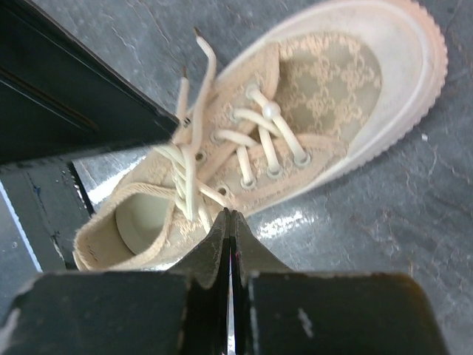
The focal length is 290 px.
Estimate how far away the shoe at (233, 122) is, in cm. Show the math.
Real span ≈ 19.3 cm
Edge pixels: (118, 184), (431, 18)
Span in pixels = √((431 - 118)² + (184 - 18)²) = 354 px
Distance = focal length · real span / span in pixels = 290 · 19.3 / 354 = 15.8 cm
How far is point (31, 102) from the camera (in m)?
0.102
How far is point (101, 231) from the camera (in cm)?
20.4
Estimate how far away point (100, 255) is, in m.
0.194
